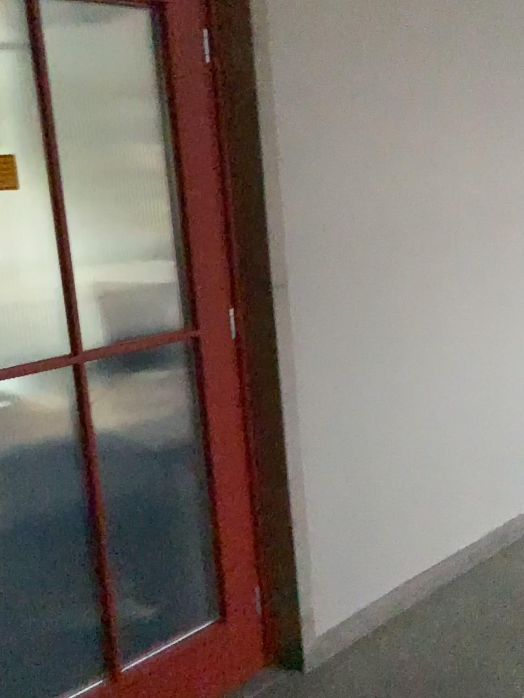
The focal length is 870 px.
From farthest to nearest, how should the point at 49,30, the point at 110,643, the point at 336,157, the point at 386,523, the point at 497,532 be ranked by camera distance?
1. the point at 497,532
2. the point at 386,523
3. the point at 336,157
4. the point at 110,643
5. the point at 49,30

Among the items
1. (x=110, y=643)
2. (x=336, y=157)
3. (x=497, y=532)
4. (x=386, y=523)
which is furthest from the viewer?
(x=497, y=532)

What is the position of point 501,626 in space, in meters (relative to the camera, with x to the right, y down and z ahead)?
(0.78, 0.91, 2.86)

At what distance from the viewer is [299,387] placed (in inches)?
105

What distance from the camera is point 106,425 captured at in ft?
8.90

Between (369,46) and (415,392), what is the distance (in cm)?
118

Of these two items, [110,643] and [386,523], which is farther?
[386,523]

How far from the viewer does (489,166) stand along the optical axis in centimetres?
331

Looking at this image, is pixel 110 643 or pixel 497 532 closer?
pixel 110 643

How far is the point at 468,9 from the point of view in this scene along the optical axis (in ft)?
10.3

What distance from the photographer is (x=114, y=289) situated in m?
2.33

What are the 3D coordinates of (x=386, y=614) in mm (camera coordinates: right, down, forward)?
(424, 905, 2994)

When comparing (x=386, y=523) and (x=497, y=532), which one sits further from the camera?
(x=497, y=532)

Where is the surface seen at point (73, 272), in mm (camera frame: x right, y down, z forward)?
(-469, -189, 2175)

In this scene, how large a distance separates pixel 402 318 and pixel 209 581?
1.10m

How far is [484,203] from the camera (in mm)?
3315

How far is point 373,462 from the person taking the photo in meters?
2.96

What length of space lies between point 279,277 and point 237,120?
0.46 metres

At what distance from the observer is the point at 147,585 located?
9.74 ft

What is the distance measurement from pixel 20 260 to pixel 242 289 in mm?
696

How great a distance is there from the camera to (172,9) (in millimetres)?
2342

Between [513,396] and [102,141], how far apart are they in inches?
83.1

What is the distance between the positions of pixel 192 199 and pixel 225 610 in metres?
1.22
